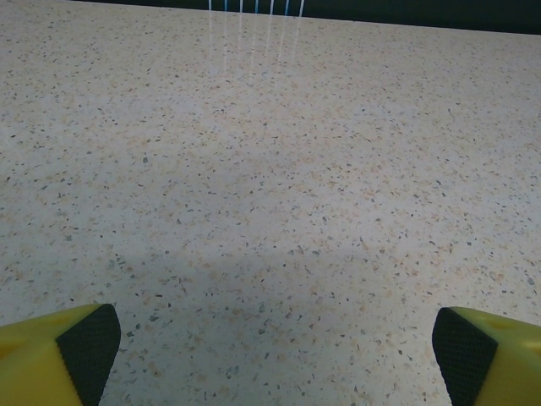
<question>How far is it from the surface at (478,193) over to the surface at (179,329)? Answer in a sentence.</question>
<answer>The straight-line distance between the surface at (478,193) and the surface at (179,329) is 0.224 m.</answer>
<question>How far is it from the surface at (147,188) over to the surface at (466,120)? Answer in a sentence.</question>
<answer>The straight-line distance between the surface at (147,188) and the surface at (466,120) is 0.279 m.</answer>
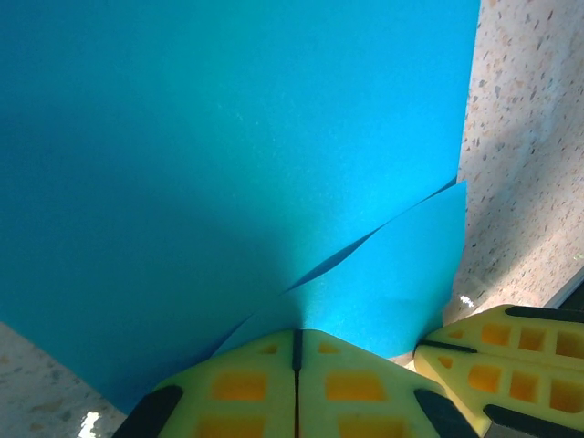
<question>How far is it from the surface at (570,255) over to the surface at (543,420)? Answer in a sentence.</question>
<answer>The straight-line distance between the surface at (570,255) and the surface at (543,420) is 0.189 m.</answer>
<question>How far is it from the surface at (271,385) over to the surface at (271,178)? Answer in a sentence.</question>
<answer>The straight-line distance between the surface at (271,385) and the surface at (271,178) is 0.038 m.</answer>
